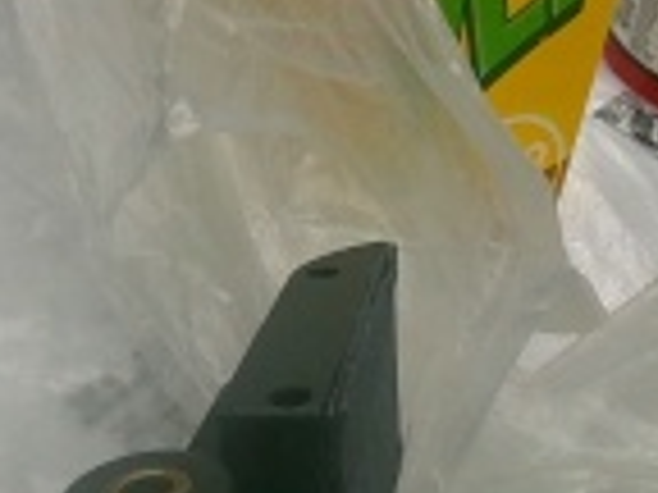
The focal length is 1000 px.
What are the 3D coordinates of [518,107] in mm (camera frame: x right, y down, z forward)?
(34, -25, 180)

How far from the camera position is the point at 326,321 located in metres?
0.092

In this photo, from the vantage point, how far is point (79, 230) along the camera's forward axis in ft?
0.594

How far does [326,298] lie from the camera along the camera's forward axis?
97 millimetres

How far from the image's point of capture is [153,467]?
0.258 ft

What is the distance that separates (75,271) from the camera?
18.0 centimetres

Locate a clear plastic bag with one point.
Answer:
(2,148)

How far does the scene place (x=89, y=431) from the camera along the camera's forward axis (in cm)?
16.7

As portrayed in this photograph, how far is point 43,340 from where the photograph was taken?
0.575 ft

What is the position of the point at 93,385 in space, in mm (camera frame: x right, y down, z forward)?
(-38, 24, 173)

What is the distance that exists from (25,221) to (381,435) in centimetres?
10.3

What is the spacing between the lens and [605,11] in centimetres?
17.7
